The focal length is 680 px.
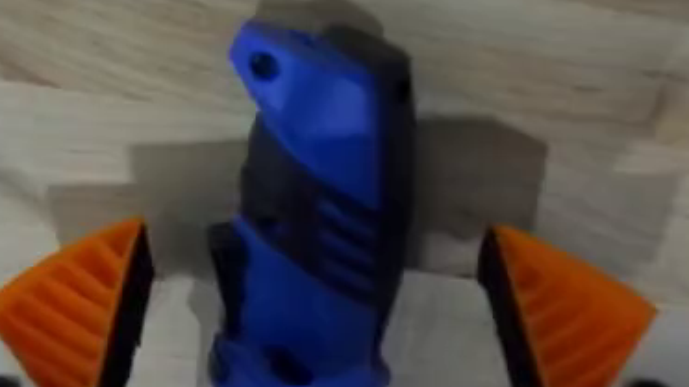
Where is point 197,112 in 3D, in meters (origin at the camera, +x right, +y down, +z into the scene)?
(-0.042, -0.023, 0.191)

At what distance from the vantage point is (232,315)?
0.19 metres

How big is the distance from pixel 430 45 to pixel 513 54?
0.02 meters

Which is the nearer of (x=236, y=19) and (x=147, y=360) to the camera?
(x=236, y=19)

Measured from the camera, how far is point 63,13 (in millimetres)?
175

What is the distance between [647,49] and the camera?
0.641 feet

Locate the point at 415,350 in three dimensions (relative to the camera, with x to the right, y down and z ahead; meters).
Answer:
(0.025, 0.056, 0.241)

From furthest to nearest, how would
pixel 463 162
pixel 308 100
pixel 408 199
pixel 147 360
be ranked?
pixel 147 360
pixel 463 162
pixel 408 199
pixel 308 100

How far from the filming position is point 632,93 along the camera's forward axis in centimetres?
20.2

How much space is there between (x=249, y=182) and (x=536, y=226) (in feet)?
0.32

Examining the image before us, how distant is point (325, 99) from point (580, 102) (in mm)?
86

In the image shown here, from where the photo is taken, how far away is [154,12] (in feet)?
0.58

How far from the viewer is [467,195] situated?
8.35 inches

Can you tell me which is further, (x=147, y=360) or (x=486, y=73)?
(x=147, y=360)

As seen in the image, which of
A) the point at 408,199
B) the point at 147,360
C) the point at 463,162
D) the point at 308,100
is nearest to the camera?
the point at 308,100

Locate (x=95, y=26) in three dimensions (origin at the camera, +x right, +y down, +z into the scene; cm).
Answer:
(-6.6, -4.4, 17.8)

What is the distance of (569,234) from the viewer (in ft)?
0.73

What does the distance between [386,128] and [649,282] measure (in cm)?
12.6

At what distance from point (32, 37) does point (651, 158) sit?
0.18 meters

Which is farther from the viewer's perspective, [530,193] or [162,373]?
[162,373]

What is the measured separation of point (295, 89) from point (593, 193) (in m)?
0.11

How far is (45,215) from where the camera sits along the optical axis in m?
0.20

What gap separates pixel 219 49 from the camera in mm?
184
